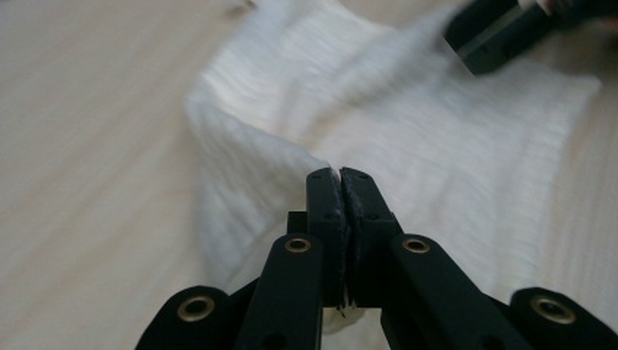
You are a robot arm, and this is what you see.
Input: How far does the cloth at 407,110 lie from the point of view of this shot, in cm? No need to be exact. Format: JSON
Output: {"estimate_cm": 20}
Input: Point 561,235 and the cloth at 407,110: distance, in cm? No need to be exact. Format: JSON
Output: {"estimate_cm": 10}
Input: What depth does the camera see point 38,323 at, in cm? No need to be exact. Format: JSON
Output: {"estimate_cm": 14}
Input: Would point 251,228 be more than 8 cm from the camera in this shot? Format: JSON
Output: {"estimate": true}
